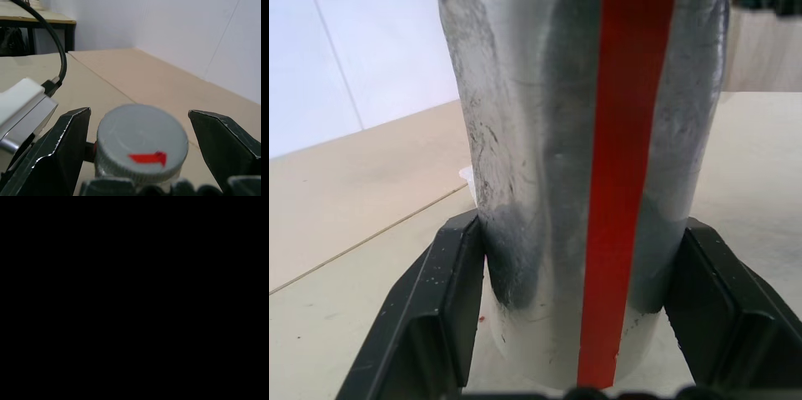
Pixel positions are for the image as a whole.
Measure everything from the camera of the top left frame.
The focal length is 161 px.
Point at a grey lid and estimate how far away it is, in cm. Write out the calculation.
Location: (140, 145)
Edges: (97, 134), (186, 157)
Apparent size = √((186 - 97)² + (157 - 134)²) = 92 px
Real size ≈ 4.0 cm
Distance = focal length · real size / apparent size = 161 · 4.0 / 92 = 7.0 cm
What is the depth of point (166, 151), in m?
0.064
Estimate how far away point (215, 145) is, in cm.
7.5
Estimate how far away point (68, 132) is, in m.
0.065
